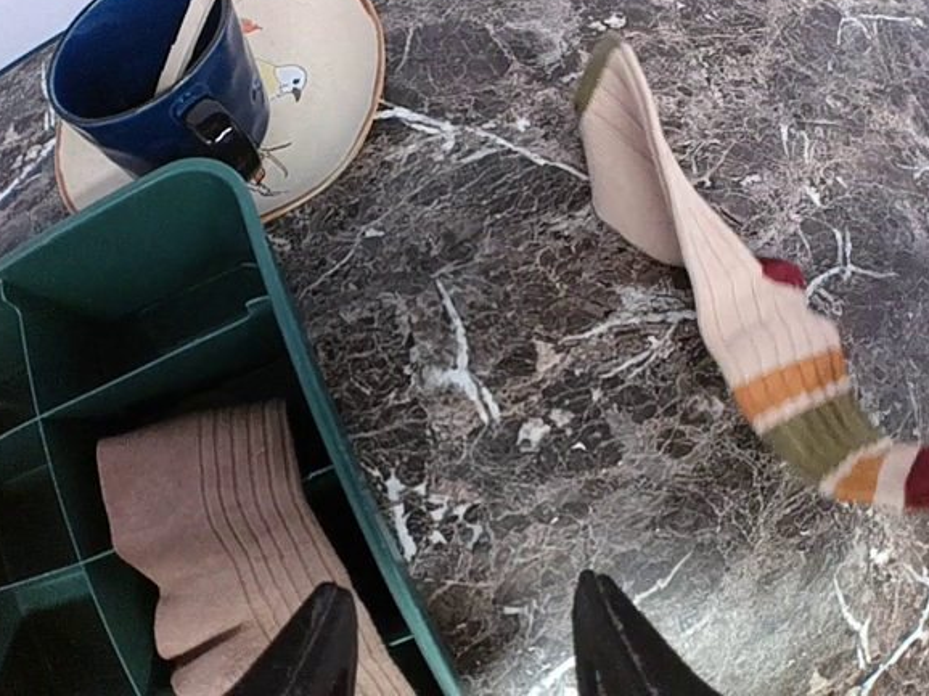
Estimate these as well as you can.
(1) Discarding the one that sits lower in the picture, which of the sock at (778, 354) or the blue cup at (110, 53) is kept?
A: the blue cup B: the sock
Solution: A: the blue cup
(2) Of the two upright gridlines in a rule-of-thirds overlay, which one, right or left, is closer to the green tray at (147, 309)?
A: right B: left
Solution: B: left
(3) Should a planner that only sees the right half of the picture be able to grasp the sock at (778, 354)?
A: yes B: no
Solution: A: yes
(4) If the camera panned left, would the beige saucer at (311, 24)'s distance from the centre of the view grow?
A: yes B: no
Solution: B: no
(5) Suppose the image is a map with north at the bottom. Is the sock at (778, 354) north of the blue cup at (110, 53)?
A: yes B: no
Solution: A: yes
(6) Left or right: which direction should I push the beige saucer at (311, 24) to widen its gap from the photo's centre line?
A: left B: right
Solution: A: left
